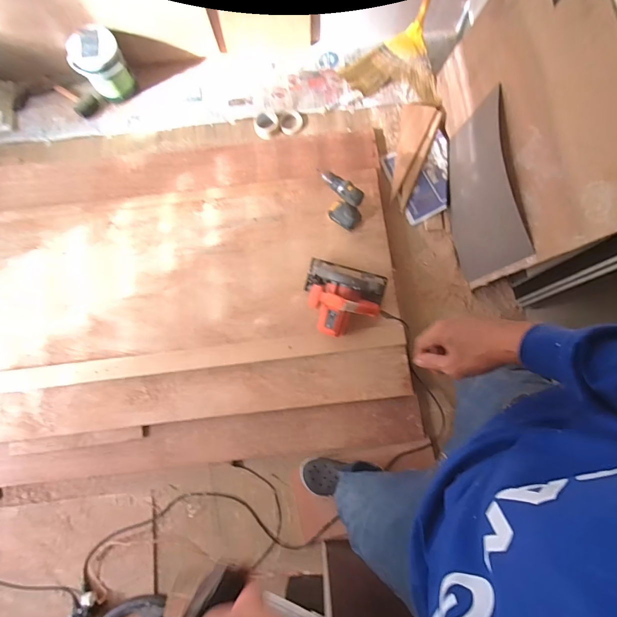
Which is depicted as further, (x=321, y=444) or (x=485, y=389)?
(x=321, y=444)

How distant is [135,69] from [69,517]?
5.571 ft

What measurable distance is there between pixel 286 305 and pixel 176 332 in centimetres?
39.8

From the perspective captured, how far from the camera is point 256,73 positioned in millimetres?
1580

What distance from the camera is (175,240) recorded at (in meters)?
1.418

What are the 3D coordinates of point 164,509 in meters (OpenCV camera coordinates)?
(-0.497, 0.693, 1.323)

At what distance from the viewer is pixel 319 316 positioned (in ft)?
4.277

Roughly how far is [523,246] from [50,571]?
1862mm

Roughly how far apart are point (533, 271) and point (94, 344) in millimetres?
1564

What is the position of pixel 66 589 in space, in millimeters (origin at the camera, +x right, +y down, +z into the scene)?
(-806, 937, 1282)

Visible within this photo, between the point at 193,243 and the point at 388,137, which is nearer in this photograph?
the point at 193,243

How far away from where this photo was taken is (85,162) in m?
1.552

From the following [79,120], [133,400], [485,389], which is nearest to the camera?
[485,389]

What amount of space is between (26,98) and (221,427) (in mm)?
1593

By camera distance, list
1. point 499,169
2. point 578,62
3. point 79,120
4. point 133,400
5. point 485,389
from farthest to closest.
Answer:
point 79,120 > point 133,400 > point 499,169 > point 578,62 > point 485,389

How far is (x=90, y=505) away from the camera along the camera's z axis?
1309mm

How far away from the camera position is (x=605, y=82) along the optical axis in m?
0.887

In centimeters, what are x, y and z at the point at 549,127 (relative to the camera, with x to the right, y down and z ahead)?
(65.7, -49.3, 104.8)

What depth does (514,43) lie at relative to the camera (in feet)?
3.777

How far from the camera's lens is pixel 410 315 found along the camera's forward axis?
4.851 feet

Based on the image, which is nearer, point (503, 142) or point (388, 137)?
point (503, 142)

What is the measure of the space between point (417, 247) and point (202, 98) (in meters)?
1.062

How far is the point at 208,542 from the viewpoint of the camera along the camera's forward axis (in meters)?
1.304
